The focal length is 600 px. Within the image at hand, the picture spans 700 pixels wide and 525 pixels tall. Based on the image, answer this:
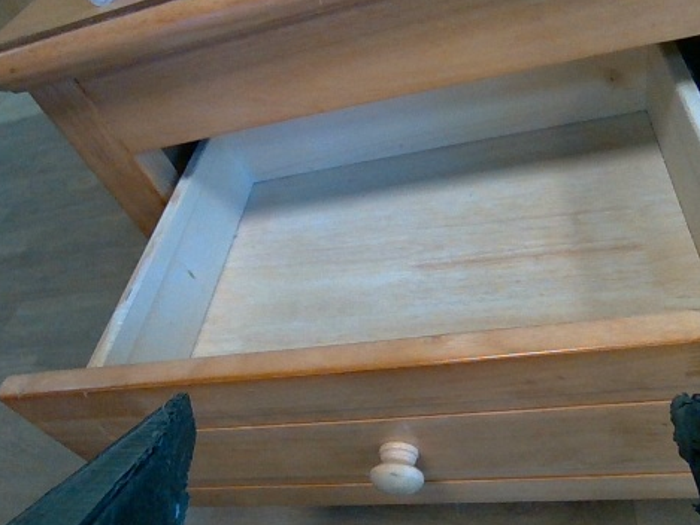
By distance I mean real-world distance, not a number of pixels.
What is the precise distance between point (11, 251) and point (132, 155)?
1046 mm

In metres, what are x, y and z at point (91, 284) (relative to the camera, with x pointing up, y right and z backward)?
(-0.040, -0.470, -1.104)

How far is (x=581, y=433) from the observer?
0.248 m

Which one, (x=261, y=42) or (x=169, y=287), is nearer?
(x=261, y=42)

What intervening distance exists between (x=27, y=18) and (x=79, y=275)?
82.4 centimetres

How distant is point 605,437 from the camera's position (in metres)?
0.249

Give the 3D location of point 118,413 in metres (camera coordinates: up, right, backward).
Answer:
(-0.075, -0.113, -0.295)

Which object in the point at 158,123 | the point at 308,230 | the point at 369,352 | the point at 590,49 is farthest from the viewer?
the point at 308,230

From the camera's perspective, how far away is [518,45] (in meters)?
0.325

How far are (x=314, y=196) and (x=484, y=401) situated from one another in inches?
11.65

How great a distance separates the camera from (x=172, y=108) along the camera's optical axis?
386 mm

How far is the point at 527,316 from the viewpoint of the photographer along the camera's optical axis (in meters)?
0.351

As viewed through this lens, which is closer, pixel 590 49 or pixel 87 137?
pixel 590 49

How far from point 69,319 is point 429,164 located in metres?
0.812

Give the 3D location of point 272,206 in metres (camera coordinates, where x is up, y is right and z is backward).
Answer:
(0.047, -0.065, -0.508)

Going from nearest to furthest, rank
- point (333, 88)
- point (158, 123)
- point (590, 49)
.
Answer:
point (590, 49)
point (333, 88)
point (158, 123)

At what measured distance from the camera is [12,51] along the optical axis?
1.201 feet

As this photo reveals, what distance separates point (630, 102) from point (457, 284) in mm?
200

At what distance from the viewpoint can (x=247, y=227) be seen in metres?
0.499

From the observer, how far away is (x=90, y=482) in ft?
0.250

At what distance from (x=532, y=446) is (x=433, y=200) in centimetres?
22.9

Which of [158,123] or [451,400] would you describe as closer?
[451,400]

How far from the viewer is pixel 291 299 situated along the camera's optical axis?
16.77 inches
